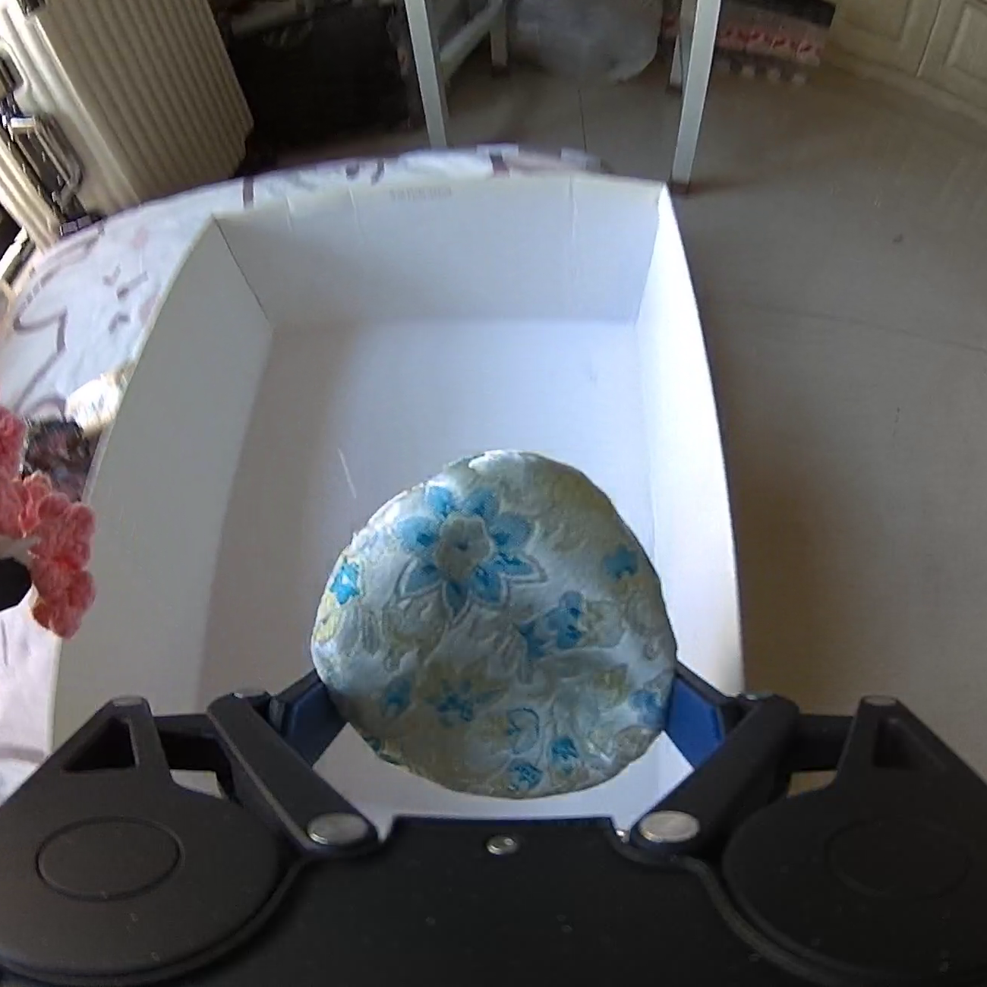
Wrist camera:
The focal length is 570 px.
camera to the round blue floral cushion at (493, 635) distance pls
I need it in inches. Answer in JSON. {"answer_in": 4.4}
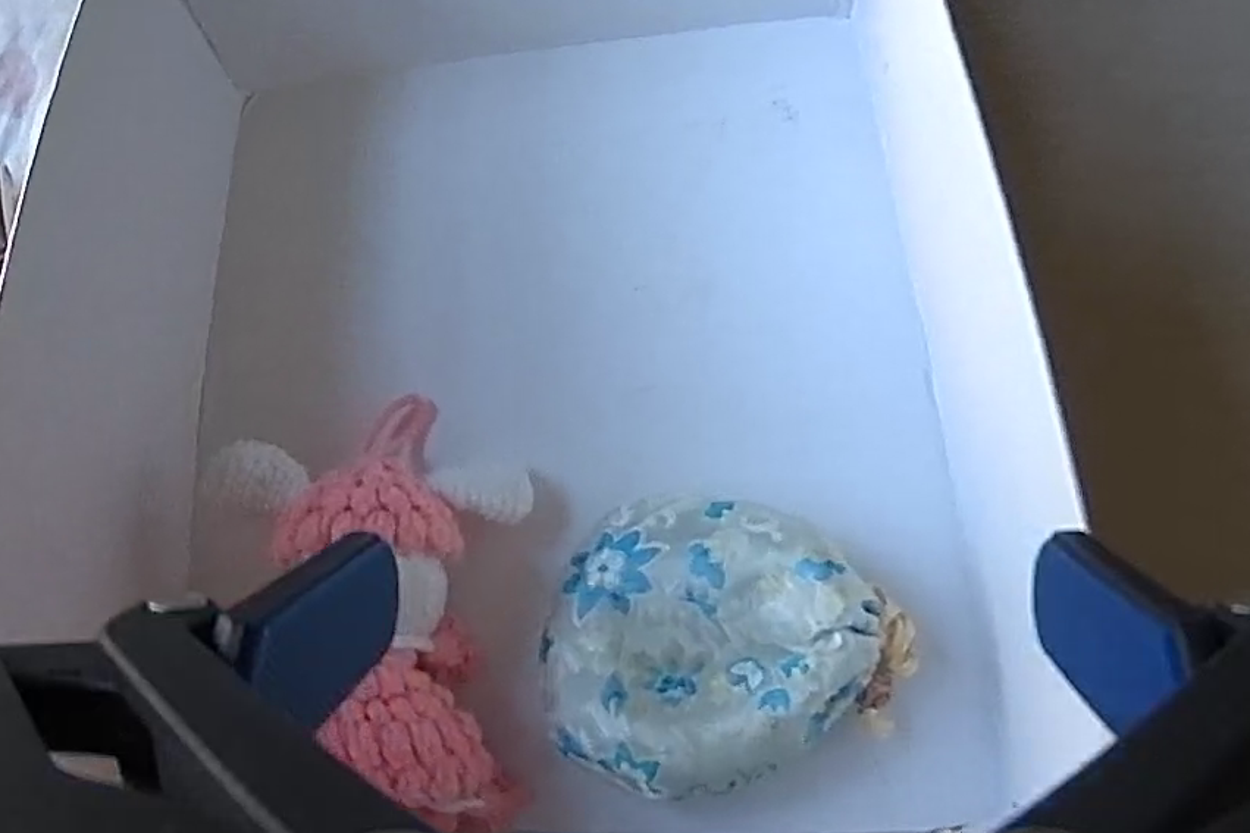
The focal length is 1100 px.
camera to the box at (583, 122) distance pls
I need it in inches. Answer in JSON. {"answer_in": 15.9}
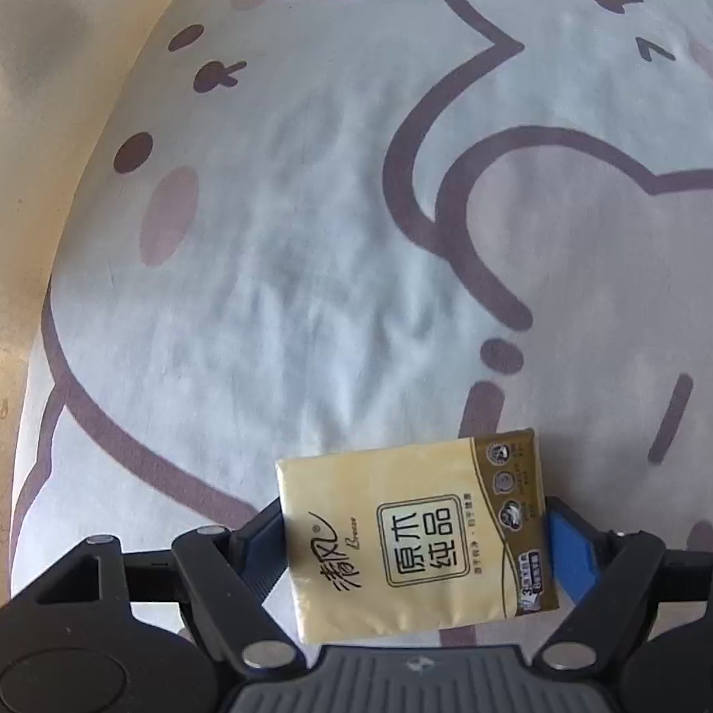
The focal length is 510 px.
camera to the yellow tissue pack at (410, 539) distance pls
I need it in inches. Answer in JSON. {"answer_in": 4.9}
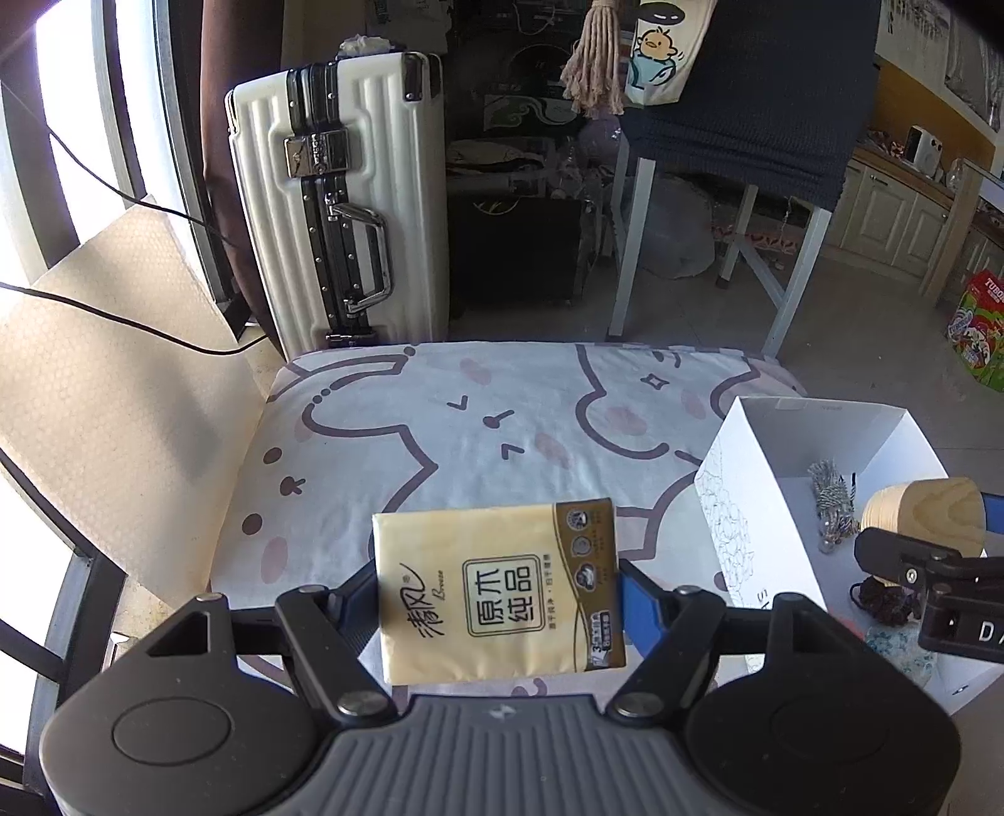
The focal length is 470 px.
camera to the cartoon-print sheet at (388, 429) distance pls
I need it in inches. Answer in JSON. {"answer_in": 19.1}
